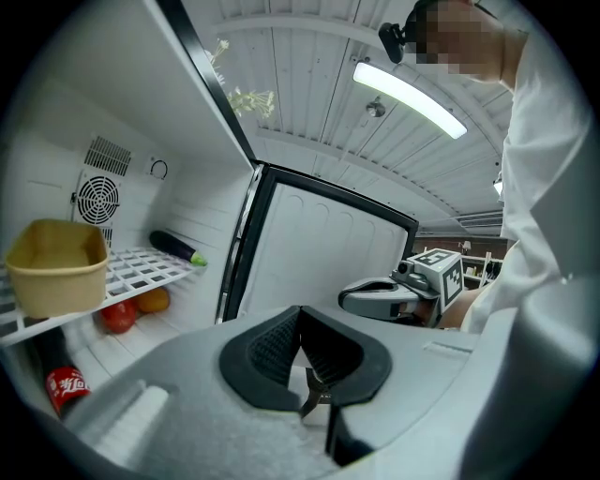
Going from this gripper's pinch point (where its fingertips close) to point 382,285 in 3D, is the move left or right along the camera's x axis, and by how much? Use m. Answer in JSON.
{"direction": "right", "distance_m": 0.124}

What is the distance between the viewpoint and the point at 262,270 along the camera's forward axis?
294 mm

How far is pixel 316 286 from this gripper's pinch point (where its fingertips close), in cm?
20.6

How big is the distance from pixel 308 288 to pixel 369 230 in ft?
0.642

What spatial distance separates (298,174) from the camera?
292 millimetres

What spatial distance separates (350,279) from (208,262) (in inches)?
12.85

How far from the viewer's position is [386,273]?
1.047ft

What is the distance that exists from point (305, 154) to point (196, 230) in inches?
122.27

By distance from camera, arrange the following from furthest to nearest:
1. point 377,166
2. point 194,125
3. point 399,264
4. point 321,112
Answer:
point 377,166 → point 321,112 → point 399,264 → point 194,125

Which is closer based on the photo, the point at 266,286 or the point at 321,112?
the point at 266,286

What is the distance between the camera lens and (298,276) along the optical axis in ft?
0.993

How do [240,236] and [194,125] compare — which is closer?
[194,125]

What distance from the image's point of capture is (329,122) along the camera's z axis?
5.868 ft

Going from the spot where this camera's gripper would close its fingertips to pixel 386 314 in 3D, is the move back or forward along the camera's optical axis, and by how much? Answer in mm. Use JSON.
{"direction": "forward", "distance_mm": 42}

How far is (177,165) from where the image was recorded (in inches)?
10.13

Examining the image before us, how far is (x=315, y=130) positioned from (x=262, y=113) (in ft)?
8.285

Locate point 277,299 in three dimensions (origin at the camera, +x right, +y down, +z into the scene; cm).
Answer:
(-5.1, 13.8, 29.9)

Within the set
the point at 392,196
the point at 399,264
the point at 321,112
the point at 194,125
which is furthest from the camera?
the point at 392,196

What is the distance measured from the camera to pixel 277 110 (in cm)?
177.6

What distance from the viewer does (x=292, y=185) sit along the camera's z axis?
0.966 ft

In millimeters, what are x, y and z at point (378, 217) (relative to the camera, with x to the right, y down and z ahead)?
(187, -51, 315)

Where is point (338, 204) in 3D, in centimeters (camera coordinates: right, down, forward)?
(8.5, -7.4, 30.6)

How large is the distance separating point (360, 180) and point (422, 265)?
3.414 m

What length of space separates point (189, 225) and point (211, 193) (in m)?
0.090

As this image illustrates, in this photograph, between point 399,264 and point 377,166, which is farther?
point 377,166

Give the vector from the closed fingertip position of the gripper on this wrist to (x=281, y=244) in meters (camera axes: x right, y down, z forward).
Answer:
(-0.048, -0.040, 0.187)

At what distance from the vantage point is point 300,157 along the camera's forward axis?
2959mm
